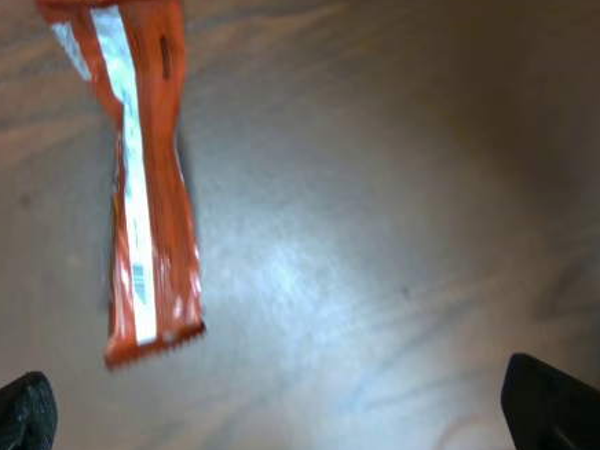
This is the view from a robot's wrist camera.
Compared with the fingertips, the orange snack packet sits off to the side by 6.3 centimetres to the left.
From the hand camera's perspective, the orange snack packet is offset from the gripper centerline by 7.4 centimetres up.
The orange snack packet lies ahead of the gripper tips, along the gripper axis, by 12.9 centimetres.
